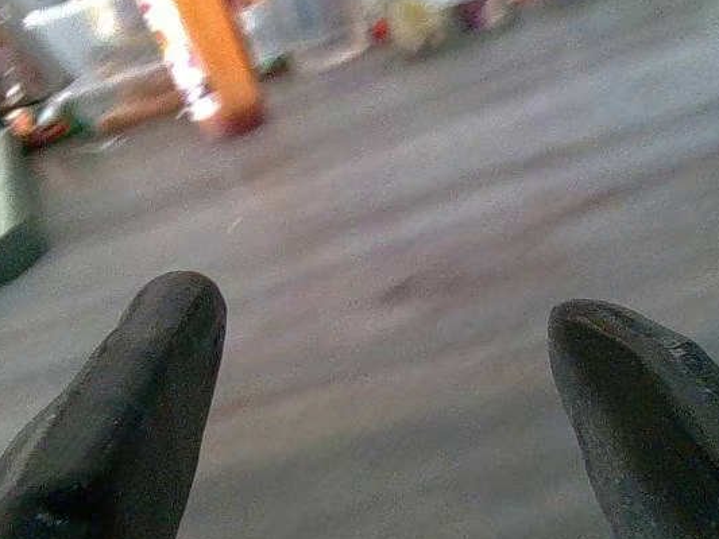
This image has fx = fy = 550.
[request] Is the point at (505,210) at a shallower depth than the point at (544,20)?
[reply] Yes
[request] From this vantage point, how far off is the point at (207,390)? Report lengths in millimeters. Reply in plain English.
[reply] The point at (207,390) sits about 97 mm away.
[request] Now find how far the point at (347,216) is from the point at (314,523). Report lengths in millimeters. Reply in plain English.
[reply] It's about 147 mm.
